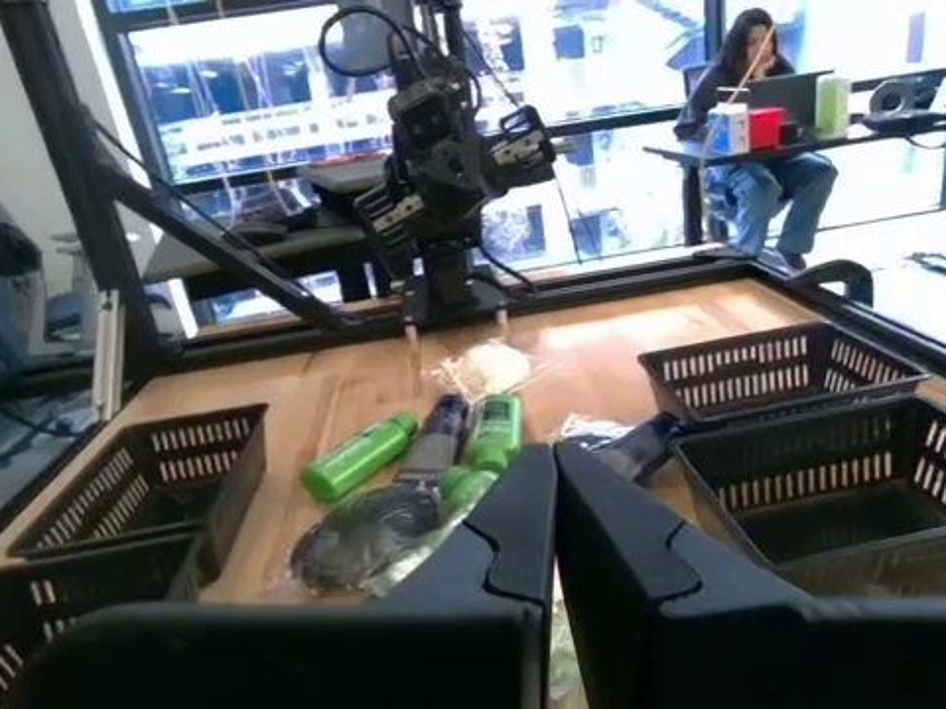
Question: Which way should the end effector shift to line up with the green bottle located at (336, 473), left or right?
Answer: left

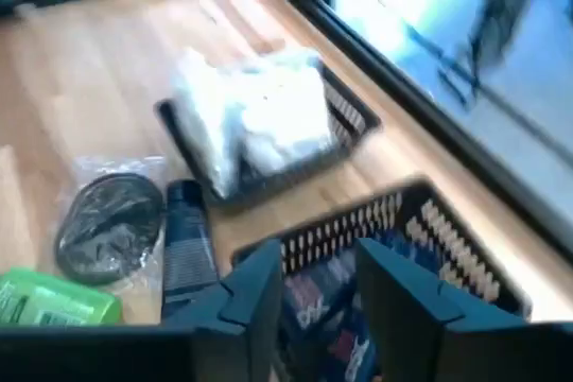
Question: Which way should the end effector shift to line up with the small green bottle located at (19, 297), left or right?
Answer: left

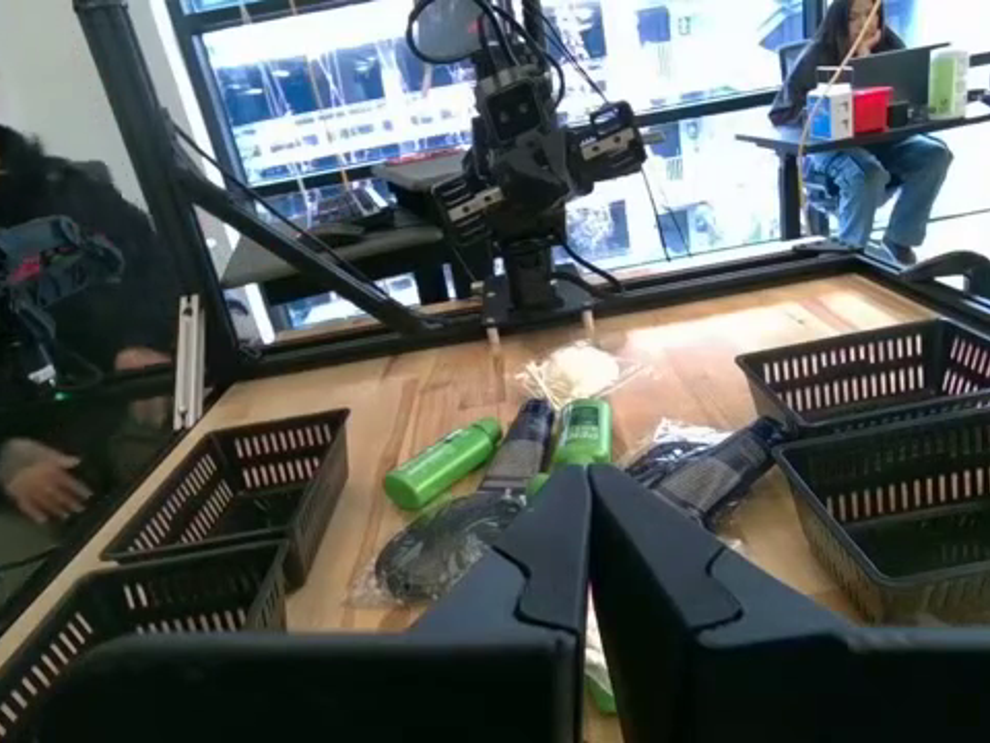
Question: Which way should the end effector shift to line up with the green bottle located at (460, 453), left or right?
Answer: left

